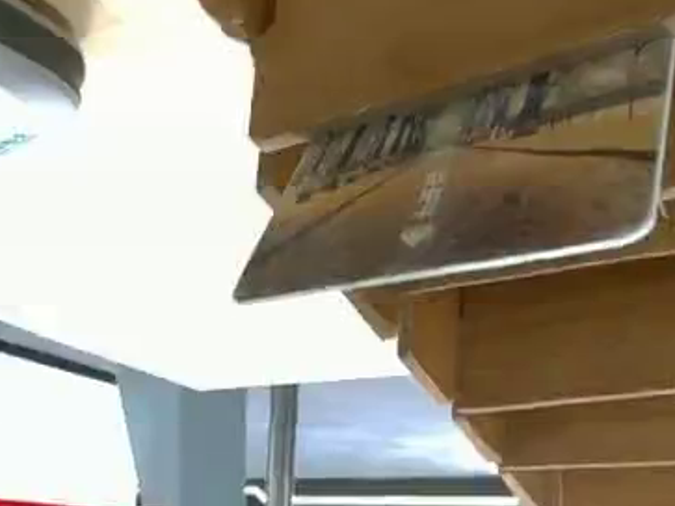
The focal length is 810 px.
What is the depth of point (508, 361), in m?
0.18
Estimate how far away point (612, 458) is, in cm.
17.9
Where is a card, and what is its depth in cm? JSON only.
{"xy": [469, 170], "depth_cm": 10.0}
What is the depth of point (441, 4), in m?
0.12
